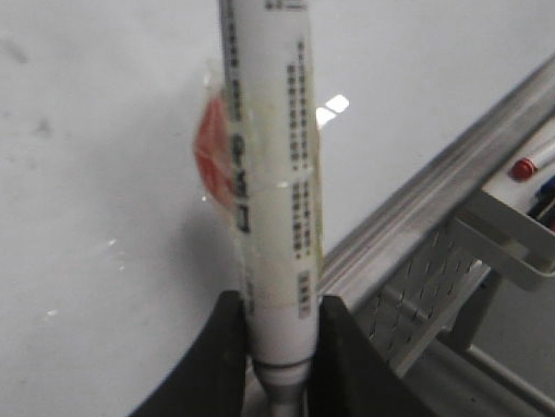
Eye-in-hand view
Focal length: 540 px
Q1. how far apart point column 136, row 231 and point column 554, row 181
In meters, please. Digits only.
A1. 0.354

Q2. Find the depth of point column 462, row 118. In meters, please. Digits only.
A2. 0.202

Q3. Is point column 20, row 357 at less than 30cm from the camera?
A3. Yes.

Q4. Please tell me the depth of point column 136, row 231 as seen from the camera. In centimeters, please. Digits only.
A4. 14.1

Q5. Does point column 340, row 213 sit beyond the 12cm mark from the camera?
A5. Yes.

